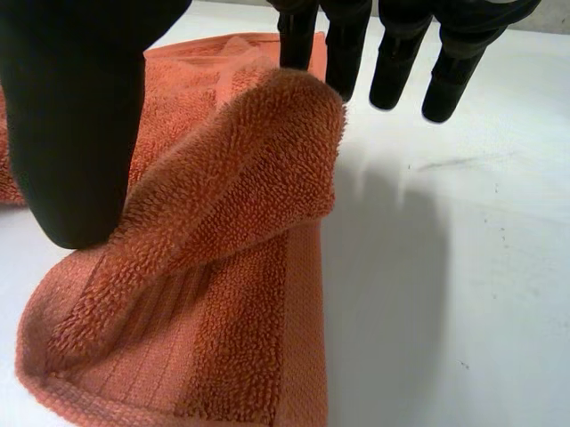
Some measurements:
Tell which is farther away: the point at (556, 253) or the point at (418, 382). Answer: The point at (556, 253).
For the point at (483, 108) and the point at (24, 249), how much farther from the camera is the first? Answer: 5.0 inches.
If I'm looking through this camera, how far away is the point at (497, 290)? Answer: 5.7 inches.
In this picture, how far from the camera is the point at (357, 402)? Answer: 4.6 inches.
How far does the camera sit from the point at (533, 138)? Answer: 9.7 inches.
